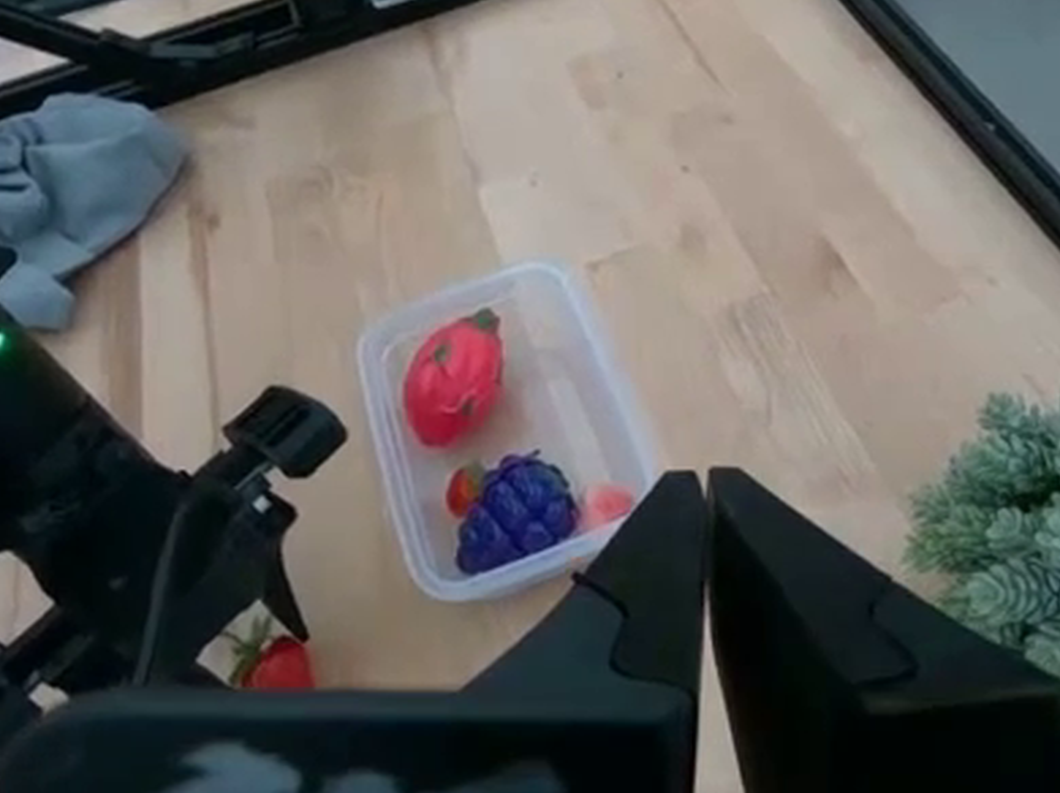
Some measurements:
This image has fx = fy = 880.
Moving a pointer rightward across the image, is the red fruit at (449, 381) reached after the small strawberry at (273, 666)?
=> yes
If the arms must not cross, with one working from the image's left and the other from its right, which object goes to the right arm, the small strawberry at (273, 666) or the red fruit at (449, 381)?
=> the red fruit
